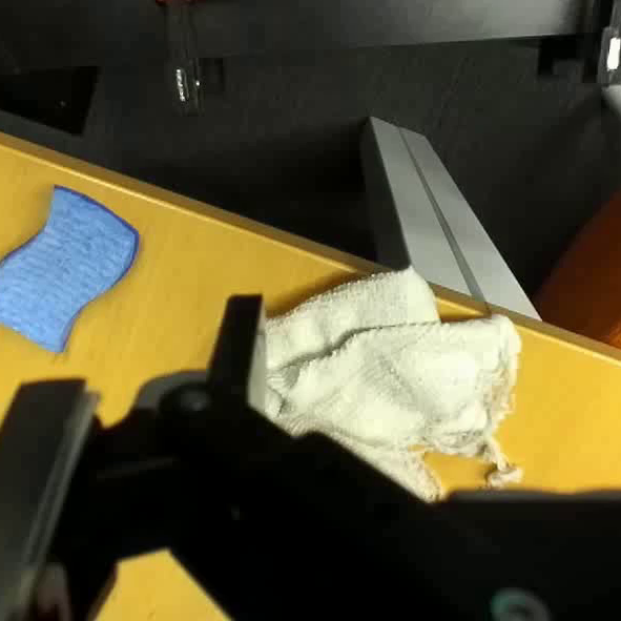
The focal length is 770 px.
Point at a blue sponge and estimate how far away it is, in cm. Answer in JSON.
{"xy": [64, 268], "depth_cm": 53.6}
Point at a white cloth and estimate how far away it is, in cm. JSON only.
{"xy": [394, 369], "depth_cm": 54.0}
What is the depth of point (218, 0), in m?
0.484
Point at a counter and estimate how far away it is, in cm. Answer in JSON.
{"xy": [172, 285], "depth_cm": 55.4}
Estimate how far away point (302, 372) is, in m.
0.536
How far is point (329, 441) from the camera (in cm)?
9.7
